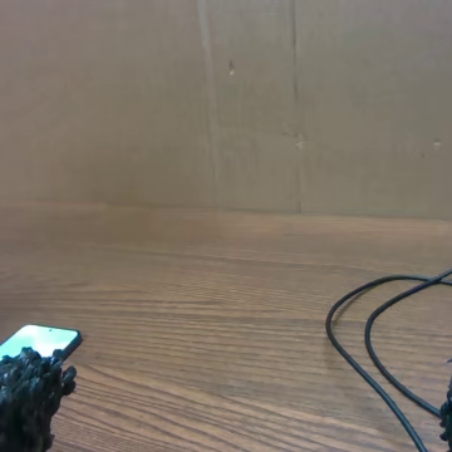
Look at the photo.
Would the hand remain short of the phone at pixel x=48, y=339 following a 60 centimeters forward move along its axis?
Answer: Nope.
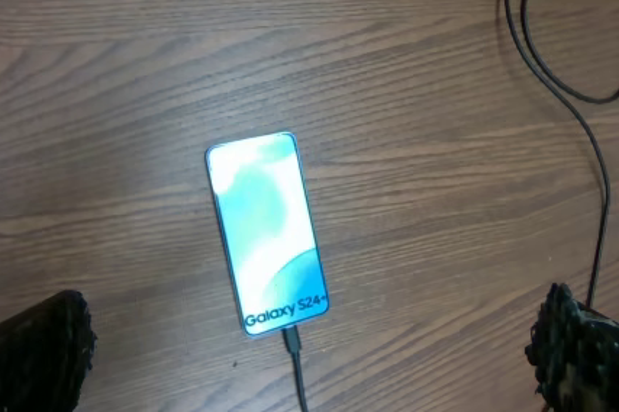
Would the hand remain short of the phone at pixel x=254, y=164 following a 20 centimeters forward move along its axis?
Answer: Yep.
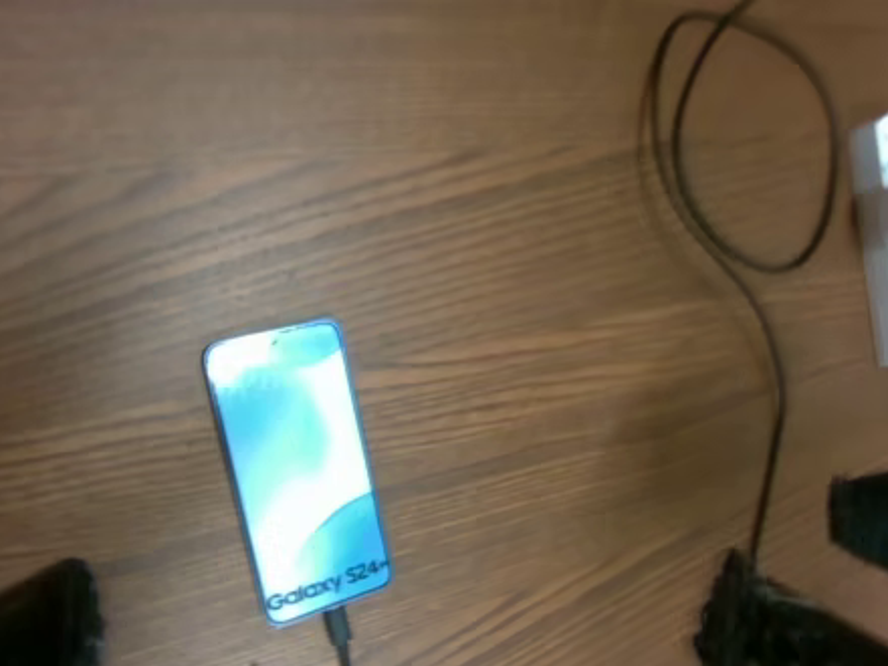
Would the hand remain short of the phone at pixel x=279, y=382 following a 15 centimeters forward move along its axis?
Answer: Yep.
